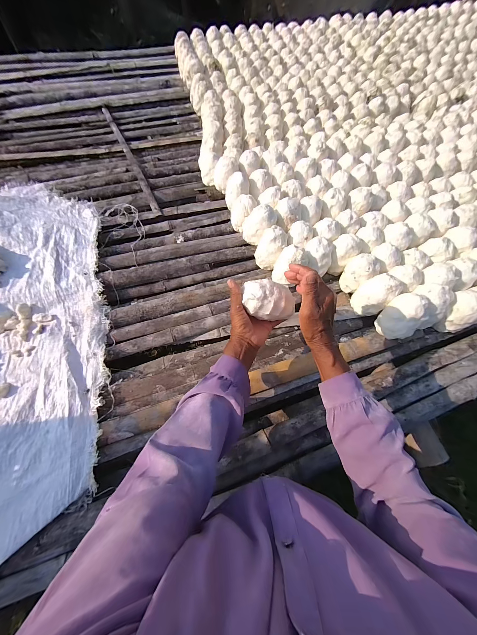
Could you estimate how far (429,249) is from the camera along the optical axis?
24.87 inches

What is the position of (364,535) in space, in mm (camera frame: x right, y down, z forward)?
(126, 218, 237)

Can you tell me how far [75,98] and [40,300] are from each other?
97.1cm

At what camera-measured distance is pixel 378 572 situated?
0.20 m

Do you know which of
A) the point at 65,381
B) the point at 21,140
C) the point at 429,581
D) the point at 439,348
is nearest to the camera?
the point at 429,581

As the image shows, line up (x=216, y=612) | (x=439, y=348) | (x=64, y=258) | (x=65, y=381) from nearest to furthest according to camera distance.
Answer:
1. (x=216, y=612)
2. (x=65, y=381)
3. (x=439, y=348)
4. (x=64, y=258)

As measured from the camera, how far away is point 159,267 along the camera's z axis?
65.8cm

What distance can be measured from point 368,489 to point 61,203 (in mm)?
1037

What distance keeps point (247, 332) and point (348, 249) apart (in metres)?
0.38

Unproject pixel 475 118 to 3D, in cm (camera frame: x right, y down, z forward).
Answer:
(89.0, -74.9, 89.4)

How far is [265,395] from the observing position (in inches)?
20.62

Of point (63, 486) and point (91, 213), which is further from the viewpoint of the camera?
point (91, 213)

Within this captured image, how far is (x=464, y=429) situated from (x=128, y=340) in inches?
53.86

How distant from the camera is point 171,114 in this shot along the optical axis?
3.411 ft

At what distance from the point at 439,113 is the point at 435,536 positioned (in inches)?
52.45

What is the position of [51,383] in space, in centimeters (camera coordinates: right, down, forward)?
(-40.8, 14.3, 51.7)

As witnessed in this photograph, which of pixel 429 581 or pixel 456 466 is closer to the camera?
pixel 429 581

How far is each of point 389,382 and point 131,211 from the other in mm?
862

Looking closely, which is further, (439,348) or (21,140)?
(21,140)

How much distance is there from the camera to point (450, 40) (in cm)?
112.8

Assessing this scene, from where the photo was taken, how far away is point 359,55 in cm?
105.3

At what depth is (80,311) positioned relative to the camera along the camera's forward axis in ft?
2.02

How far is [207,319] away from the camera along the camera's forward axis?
61.9cm
